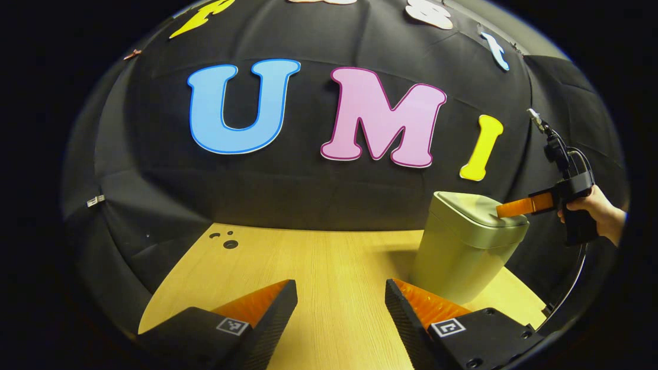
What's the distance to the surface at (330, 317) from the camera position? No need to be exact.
31 centimetres
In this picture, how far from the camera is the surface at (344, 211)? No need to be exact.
60 centimetres
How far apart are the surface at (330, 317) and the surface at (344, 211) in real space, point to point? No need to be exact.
36 centimetres
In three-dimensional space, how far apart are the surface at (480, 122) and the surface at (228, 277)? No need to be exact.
95 centimetres
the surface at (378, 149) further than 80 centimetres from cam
no
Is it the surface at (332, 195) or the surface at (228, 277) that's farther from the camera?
the surface at (332, 195)
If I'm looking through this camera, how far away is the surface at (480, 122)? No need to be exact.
47 centimetres
